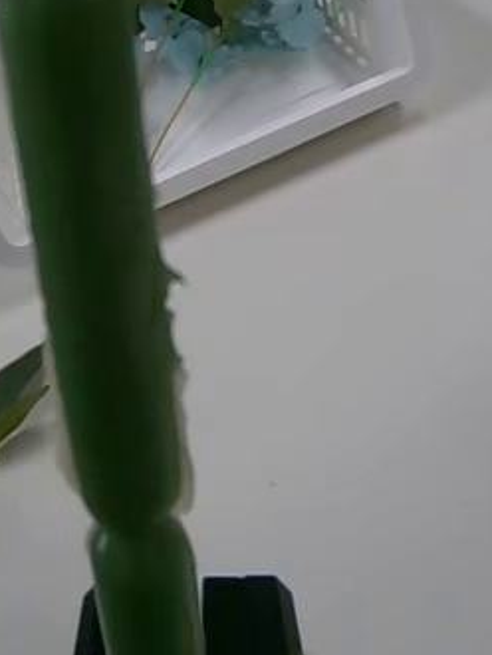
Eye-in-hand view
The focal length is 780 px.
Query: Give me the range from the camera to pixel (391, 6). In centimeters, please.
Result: about 55.3cm
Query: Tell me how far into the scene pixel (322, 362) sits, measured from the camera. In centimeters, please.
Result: about 46.0cm
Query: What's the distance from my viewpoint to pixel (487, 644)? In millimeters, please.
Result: about 345mm
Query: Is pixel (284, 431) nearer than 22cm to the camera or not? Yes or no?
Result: no
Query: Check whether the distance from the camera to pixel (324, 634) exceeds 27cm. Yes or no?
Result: yes
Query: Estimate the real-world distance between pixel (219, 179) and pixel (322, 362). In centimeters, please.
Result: about 17.9cm
